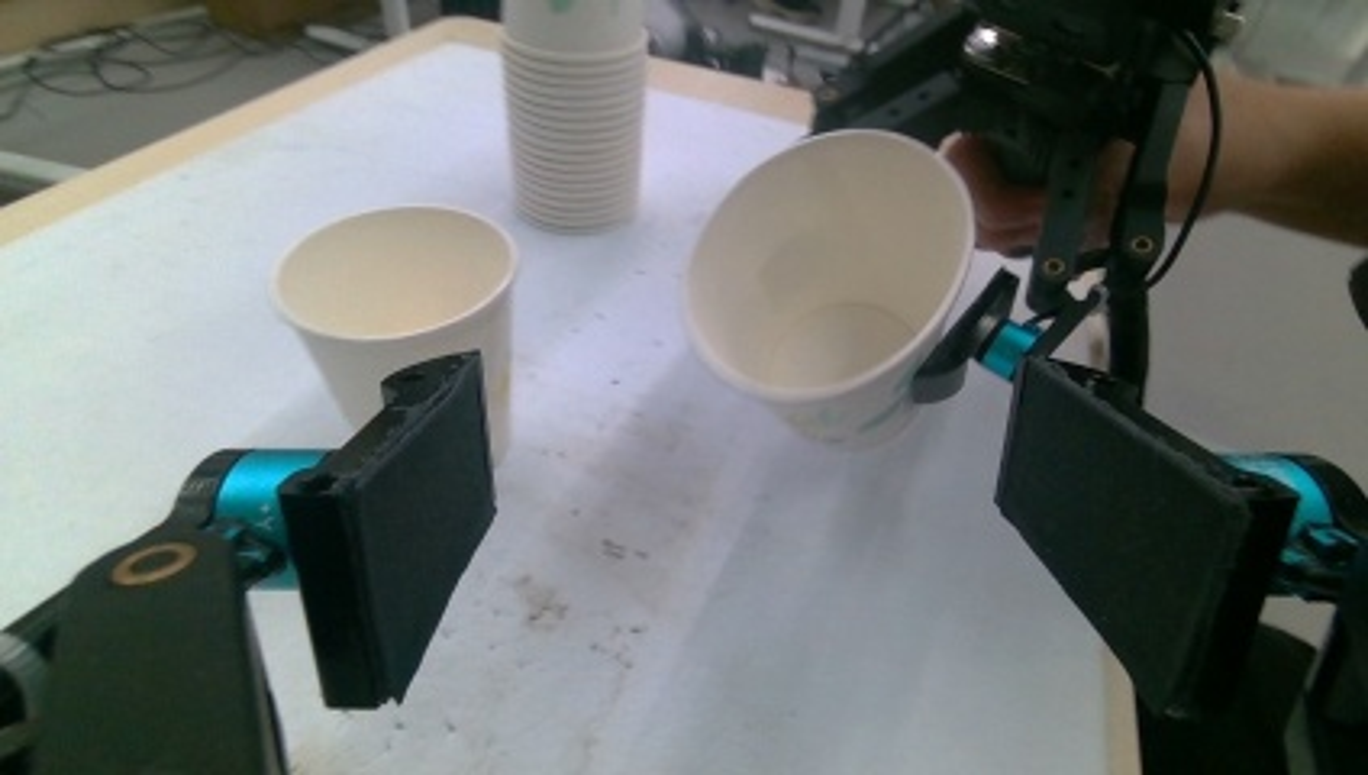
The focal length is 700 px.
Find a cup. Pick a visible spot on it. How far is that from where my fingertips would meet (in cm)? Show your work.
Where the fingertips would meet: pixel (743, 433), depth ~ 11.4 cm
Cup: pixel (834, 250), depth ~ 20.3 cm
Forward = object depth - fingertip depth = 20.3 - 11.4 = 8.9 cm
Right of the fingertips ~ 3.4 cm
Down from the fingertips ~ -4.7 cm
Distance = sqrt(forward**2 + right**2 + down**2) = sqrt(8.9**2 + 3.4**2 + (-4.7)**2) = 10.6 cm
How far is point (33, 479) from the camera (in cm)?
24.5
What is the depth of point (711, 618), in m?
0.23
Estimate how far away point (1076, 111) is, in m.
0.19
